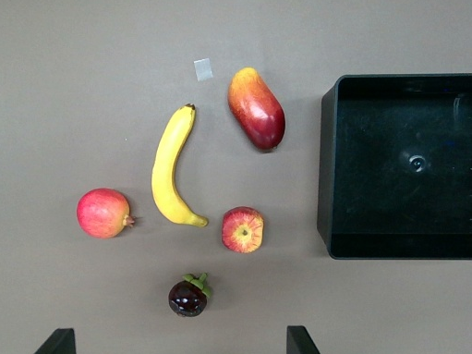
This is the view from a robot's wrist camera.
Robot gripper fingers open to 30 mm: is the dark mangosteen narrow enough to fit between them? Yes or no?
no
In screen terms, is the small red apple up or down from the yellow banana?
down
To reach the small red apple, does the yellow banana need to go left or right, judging by the image?
right
